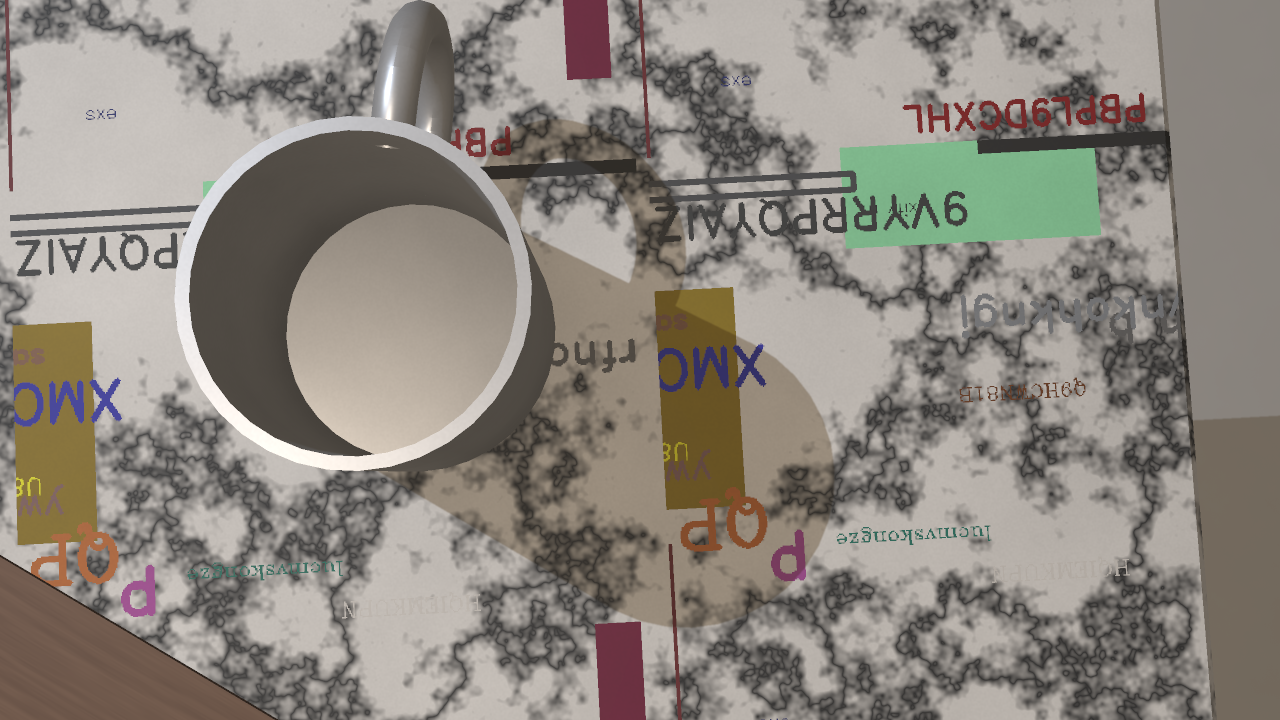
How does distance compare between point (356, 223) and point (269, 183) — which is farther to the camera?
point (356, 223)

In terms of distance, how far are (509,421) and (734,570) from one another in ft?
0.248

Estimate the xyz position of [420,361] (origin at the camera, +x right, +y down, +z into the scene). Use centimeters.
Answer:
(-5.8, 0.0, 40.3)

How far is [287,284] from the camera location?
396mm

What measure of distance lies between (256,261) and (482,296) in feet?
0.216

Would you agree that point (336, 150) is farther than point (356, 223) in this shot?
No

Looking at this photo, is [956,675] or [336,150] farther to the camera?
[956,675]

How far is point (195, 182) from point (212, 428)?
6.7 centimetres

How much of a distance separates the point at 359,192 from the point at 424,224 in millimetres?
30

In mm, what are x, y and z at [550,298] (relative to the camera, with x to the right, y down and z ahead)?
(-24, -16, 403)

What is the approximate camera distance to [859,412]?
407 mm

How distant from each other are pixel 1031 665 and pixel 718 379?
0.367ft

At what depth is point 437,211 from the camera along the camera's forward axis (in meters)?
0.406

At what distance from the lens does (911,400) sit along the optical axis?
0.407m

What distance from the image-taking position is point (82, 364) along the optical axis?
0.407 metres

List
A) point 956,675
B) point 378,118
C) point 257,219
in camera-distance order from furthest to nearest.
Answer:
point 956,675 > point 257,219 > point 378,118

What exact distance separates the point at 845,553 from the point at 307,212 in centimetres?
16.5

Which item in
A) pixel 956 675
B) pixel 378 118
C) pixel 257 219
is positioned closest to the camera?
pixel 378 118

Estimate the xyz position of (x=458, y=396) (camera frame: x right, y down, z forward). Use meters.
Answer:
(-0.048, 0.010, 0.403)

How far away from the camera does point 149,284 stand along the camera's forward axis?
0.409 m

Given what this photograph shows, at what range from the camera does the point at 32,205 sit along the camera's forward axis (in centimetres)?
41.0

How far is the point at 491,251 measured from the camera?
406mm

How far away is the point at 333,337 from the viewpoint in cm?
40.4
